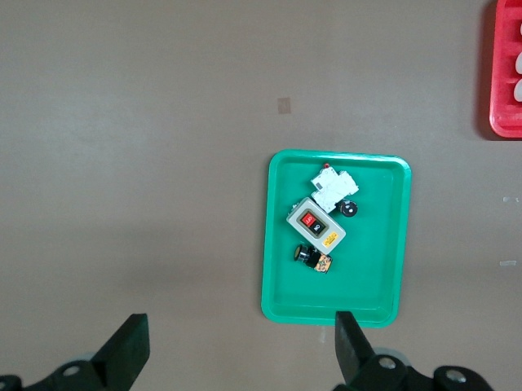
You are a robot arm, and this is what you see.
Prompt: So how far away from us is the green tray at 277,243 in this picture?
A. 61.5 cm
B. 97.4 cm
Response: A.

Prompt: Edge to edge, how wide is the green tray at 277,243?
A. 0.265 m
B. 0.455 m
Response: A.

